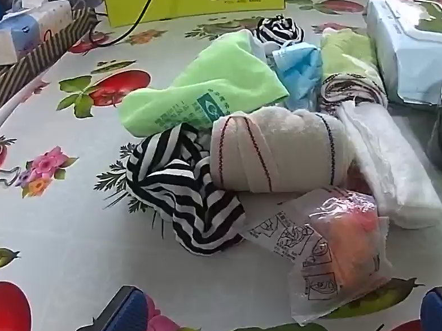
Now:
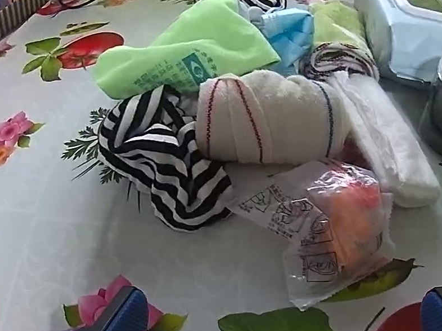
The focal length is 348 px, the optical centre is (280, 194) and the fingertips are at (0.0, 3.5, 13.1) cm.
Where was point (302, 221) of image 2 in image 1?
[304, 245]
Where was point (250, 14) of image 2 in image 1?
[265, 49]
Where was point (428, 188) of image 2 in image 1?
[430, 209]
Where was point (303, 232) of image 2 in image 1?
[305, 254]
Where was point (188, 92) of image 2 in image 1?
[204, 128]
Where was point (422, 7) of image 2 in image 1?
[429, 30]
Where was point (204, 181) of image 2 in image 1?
[218, 210]
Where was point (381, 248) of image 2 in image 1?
[379, 268]
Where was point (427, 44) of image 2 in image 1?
[433, 68]
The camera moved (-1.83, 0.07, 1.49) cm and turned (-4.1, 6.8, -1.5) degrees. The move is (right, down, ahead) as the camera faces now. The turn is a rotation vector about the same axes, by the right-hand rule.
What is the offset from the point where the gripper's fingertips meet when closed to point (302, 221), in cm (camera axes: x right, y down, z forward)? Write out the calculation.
Match in image 1: (304, 245)
Lens distortion: small
Corrected for the turn = (304, 245) rotated by (4.1, -6.8, 1.5) degrees = (262, 220)
Disparity in x = 262 - 302 = -40 px
Pixels from centre = 262 - 280 = -18 px
Depth = (focal length * move right - pixels from centre * move ahead) / disparity = (348 * (-1.83) - (-18) * 1.49) / (-40) = (-636.84 - (-26.82)) / (-40) = -610.02 / (-40) = 15.3 cm
Right of the camera = (x - centre x) * depth / focal length = (302 - 280) * 15.3 / 348 = 1.0 cm
Down from the camera = (y - centre y) * depth / focal length = (221 - 194) * 15.3 / 348 = 1.2 cm
From the fingertips = (right, down, depth) - fingertips = (1.0, 1.2, 15.3) - (0.0, 3.5, 13.1) = (1.0, -2.3, 2.2) cm
Between the fingers? no
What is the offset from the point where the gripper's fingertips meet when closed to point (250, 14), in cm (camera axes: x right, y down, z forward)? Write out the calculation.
Match in image 1: (265, 49)
Lens distortion: too large to triangulate
Estimated depth: about 25.6 cm
Right of the camera: about -2.5 cm
Down from the camera: about -14.7 cm
From the fingertips = (right, down, depth) - fingertips = (-2.5, -14.7, 25.6) - (0.0, 3.5, 13.1) = (-2.5, -18.2, 12.5) cm
Between the fingers? no
